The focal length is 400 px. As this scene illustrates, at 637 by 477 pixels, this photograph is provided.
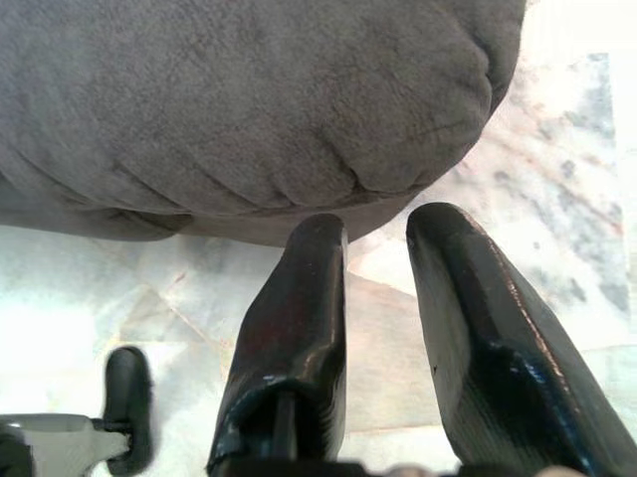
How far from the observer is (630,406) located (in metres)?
0.637

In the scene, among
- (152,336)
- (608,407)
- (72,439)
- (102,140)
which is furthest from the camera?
(152,336)

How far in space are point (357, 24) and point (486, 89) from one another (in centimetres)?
4.8

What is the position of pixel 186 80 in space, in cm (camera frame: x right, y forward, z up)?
(-4.5, 13.8, 5.3)

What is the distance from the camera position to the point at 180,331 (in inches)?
26.32

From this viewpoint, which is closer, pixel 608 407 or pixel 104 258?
pixel 608 407

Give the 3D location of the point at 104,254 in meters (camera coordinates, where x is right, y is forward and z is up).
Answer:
(-0.370, 0.693, -0.036)

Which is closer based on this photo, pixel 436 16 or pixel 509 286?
pixel 509 286

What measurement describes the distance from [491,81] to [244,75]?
0.082 m

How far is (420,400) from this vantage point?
63.5 centimetres

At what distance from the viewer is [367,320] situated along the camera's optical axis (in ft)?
2.160

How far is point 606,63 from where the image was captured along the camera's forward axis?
0.726 metres

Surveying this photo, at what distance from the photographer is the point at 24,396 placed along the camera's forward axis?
66.5 cm

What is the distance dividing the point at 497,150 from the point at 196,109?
2.215 feet

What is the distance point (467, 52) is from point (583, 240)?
686 mm

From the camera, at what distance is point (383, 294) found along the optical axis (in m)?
0.665

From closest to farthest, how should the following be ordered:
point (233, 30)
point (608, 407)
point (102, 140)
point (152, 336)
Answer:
point (608, 407) < point (233, 30) < point (102, 140) < point (152, 336)

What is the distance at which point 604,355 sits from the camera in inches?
25.61

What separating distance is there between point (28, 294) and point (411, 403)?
670 mm

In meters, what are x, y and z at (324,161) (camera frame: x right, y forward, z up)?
(0.002, 0.149, 0.027)

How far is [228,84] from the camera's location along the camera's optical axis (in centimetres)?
13.7

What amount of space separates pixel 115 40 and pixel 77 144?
0.047m

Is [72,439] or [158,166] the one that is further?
[72,439]
